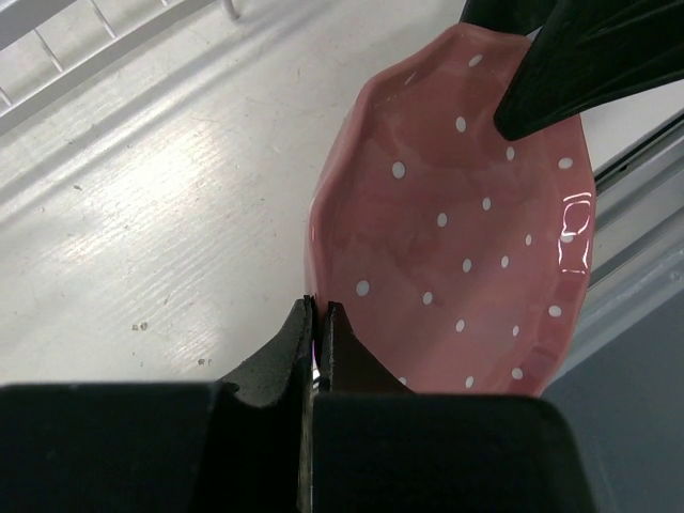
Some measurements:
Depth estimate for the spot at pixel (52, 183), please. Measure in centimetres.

Maybe 22 cm.

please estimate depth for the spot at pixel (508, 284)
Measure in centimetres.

Around 19 cm.

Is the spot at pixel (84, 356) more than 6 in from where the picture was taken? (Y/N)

Y

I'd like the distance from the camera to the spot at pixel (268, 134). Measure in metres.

Around 0.23 m.

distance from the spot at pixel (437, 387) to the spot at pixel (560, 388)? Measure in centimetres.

~15 cm

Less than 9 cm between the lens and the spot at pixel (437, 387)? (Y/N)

N

